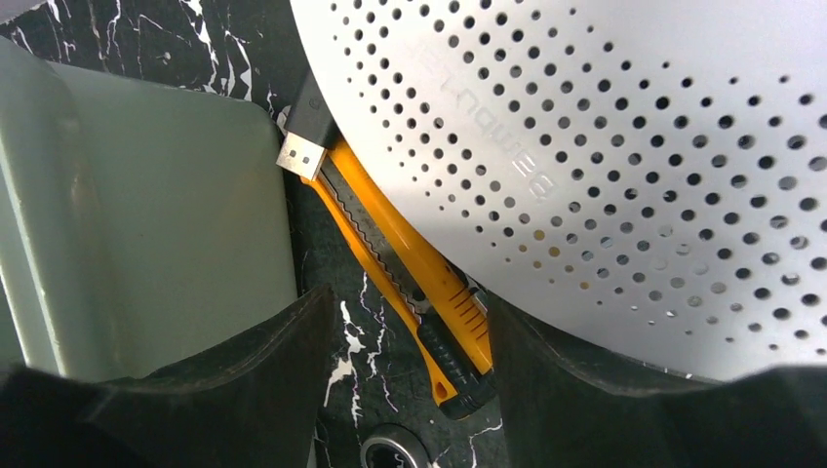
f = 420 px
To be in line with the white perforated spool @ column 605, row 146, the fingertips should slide 39 mm right.
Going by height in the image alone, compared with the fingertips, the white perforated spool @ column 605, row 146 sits higher.
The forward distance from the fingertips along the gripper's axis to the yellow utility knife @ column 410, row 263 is 13 mm.
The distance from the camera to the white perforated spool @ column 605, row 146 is 81 mm.
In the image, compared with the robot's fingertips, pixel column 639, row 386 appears lower.
